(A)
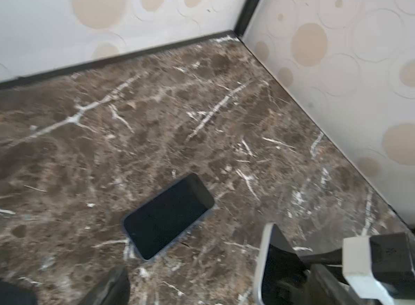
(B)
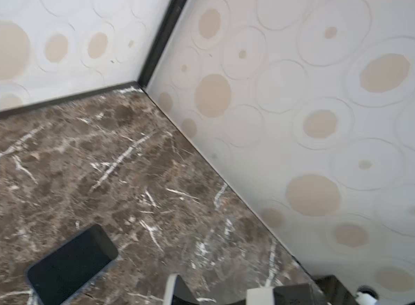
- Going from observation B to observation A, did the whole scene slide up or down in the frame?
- Up
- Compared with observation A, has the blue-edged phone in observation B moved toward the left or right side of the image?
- Left
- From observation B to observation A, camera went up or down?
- Down
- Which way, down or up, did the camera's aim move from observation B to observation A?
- Down
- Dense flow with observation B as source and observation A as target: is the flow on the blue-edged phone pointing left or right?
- Right
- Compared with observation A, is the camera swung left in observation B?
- No
